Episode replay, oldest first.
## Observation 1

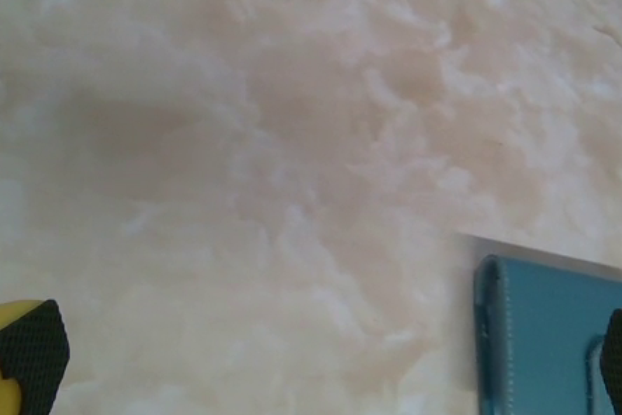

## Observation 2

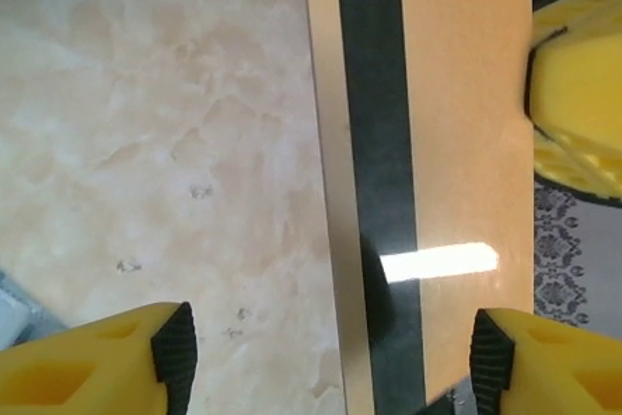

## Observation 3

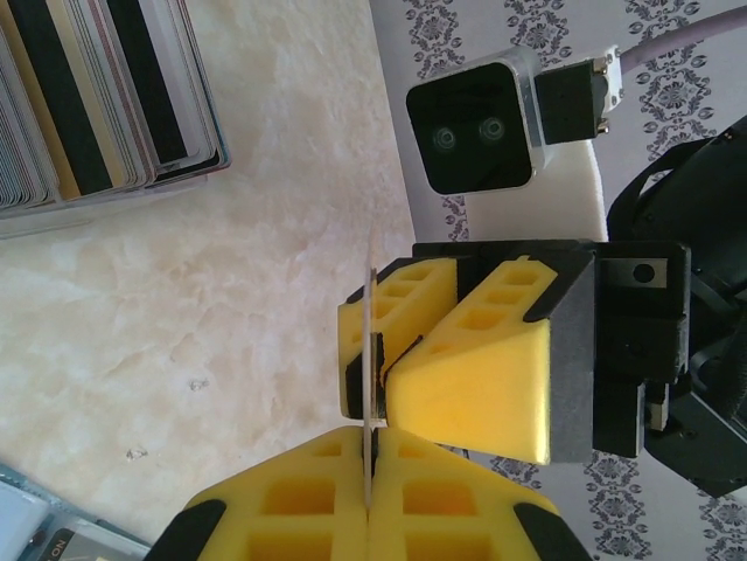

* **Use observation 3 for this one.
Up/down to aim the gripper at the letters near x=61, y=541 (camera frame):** down
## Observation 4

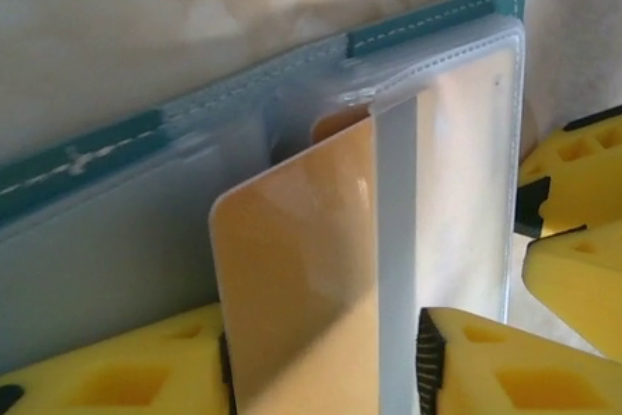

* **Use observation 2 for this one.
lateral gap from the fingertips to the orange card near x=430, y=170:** right by 1.7 cm
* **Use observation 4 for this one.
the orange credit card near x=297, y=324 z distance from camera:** 8.6 cm
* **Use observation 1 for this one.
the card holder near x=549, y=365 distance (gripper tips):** 17.5 cm
